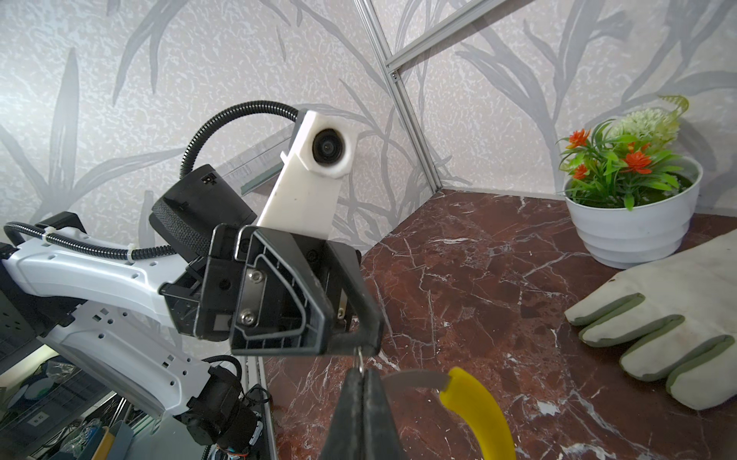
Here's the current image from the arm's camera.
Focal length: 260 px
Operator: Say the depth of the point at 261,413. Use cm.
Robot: About 50.2 cm
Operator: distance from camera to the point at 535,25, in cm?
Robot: About 45.5 cm
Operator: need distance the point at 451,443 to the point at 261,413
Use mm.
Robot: About 362 mm
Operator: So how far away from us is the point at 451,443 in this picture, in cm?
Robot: About 32.2 cm
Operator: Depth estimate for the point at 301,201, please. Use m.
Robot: About 0.163 m
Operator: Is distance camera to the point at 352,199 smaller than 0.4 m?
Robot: No
